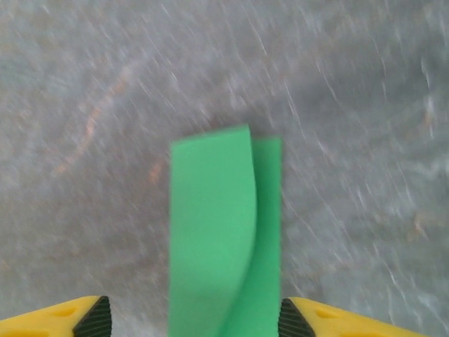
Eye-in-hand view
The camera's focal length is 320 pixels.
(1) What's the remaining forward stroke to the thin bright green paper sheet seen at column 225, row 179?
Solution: That'd be 14.1 cm.
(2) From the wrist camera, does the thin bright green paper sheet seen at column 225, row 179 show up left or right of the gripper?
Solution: For the thin bright green paper sheet seen at column 225, row 179, it's right.
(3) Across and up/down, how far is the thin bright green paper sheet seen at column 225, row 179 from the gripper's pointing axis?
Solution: The sideways and vertical offset from the gripper's axis to the thin bright green paper sheet seen at column 225, row 179 is 2.3 cm to the right and 2.0 cm down.
